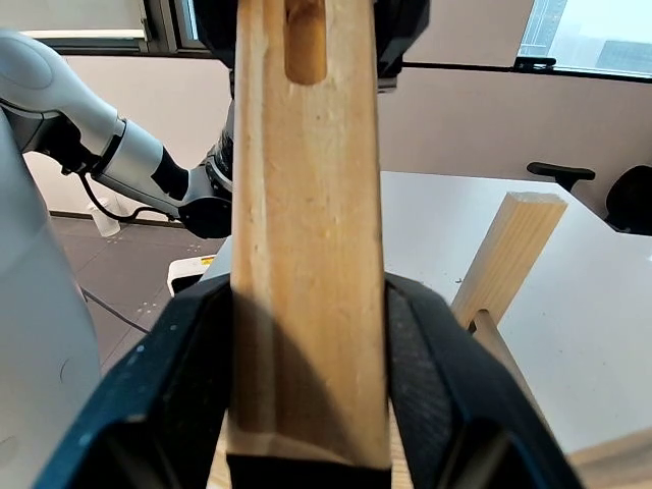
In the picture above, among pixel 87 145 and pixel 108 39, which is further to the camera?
pixel 108 39

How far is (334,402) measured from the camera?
75 mm

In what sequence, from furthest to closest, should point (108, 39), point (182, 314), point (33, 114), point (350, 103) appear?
point (108, 39)
point (33, 114)
point (350, 103)
point (182, 314)

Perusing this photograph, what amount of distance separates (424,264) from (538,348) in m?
0.192

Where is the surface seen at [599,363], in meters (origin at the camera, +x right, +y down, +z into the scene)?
(0.332, 0.121, 0.366)

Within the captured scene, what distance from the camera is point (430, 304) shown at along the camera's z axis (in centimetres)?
7.1

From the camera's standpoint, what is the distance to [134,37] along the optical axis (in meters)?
1.234

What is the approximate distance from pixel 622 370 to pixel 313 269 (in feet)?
1.540

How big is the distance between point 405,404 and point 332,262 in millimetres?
38

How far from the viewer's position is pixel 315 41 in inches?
3.61

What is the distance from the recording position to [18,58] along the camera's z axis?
22.8 cm

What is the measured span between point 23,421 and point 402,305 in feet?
0.898

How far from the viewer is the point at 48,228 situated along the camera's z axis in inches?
9.33

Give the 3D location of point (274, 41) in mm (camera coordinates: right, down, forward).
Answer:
(-14, -65, 92)

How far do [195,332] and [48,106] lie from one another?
31.4 cm

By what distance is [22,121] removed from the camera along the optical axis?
24.7 centimetres

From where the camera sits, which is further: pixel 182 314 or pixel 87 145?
pixel 87 145

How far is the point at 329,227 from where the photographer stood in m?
0.084

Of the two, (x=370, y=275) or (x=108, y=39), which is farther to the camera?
(x=108, y=39)

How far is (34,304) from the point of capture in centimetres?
21.2

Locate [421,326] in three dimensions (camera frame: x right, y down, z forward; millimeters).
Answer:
(21, 14, 65)

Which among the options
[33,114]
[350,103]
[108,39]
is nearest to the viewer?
[350,103]

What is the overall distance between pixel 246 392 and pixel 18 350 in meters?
0.218
